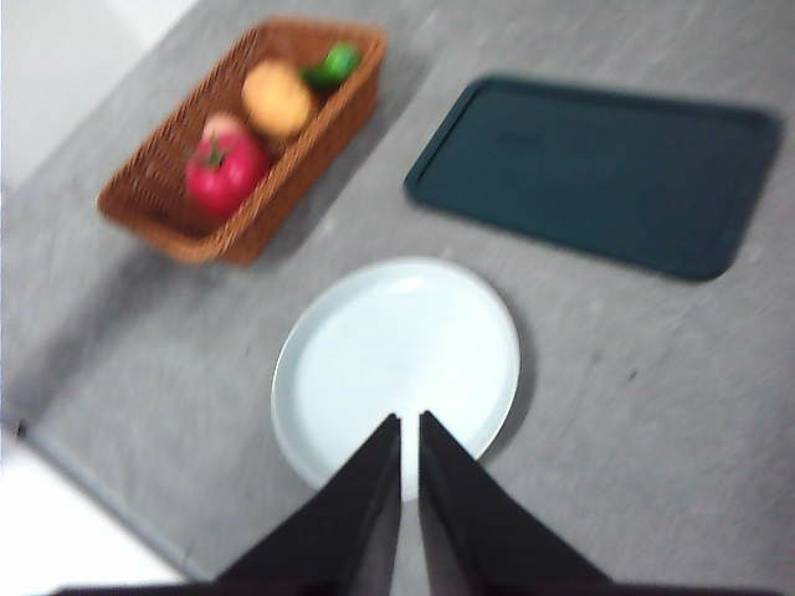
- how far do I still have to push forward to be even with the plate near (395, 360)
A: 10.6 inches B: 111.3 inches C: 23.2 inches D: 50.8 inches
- A
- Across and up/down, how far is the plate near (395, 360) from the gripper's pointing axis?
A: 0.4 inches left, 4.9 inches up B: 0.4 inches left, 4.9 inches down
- B
